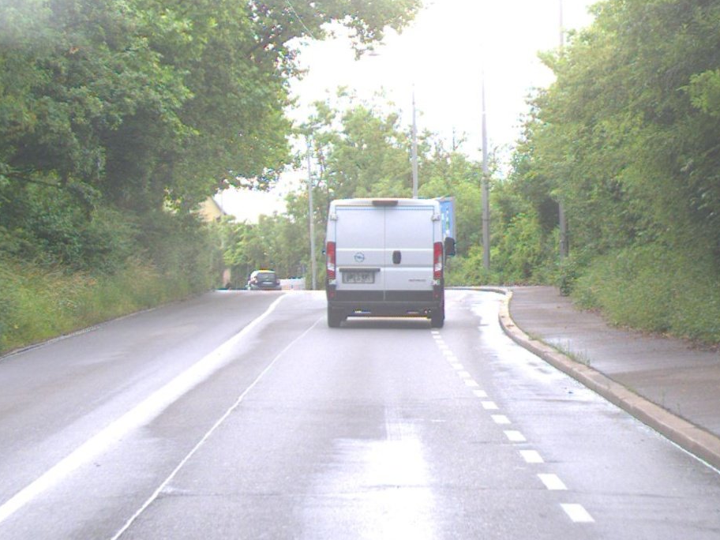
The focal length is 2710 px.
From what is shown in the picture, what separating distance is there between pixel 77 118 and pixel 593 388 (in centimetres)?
2621

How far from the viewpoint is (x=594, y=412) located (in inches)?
940

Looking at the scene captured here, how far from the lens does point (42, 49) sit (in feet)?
172

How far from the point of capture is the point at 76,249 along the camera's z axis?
196ft

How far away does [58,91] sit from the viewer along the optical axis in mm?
52361

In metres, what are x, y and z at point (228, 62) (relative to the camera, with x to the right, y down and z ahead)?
(-3.80, -5.96, 78.35)

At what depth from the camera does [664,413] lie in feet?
74.3

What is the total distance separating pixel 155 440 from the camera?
20.2 m

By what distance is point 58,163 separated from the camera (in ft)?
177

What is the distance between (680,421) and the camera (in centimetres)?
2149

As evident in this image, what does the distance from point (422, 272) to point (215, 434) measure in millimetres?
24966

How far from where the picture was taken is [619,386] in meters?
27.1

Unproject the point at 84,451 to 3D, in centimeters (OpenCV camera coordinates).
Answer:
(-202, 132, 1985)

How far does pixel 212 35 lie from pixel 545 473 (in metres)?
49.8

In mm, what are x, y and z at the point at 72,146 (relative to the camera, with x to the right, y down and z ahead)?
(-5542, -2368, 52162)

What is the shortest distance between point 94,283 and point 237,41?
24.6 m
